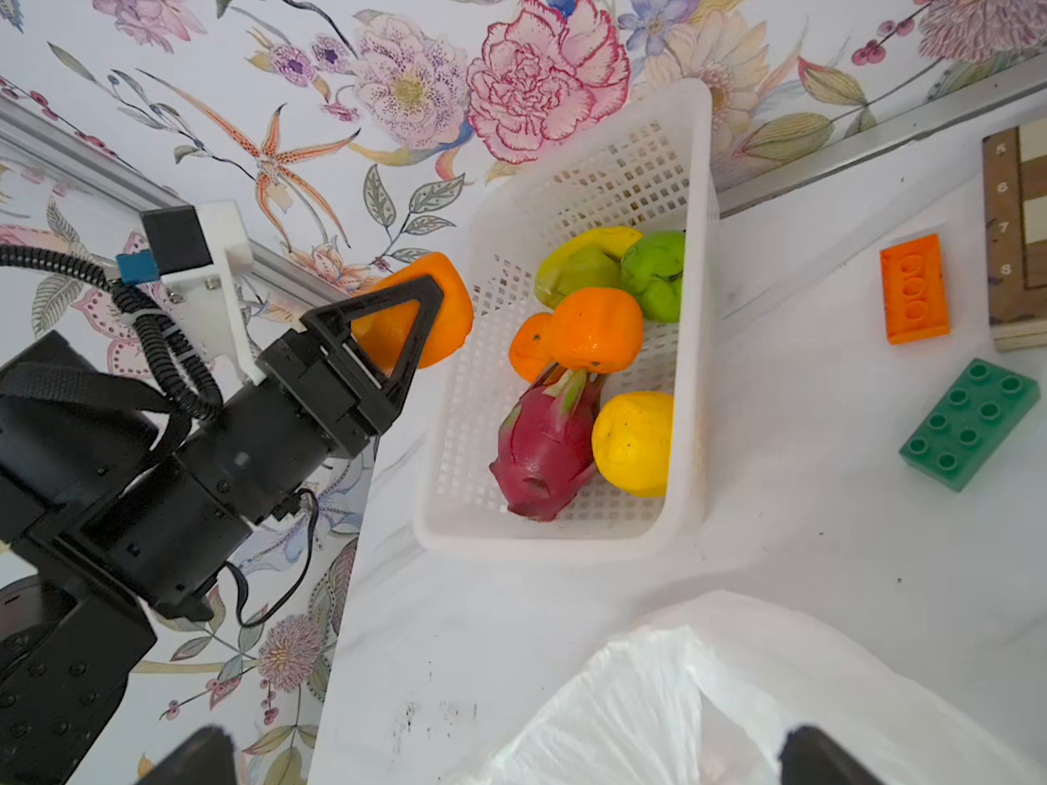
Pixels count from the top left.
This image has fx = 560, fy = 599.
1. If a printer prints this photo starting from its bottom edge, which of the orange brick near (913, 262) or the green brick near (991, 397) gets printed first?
the green brick
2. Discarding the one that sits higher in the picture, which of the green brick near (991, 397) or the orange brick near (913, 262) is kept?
the green brick
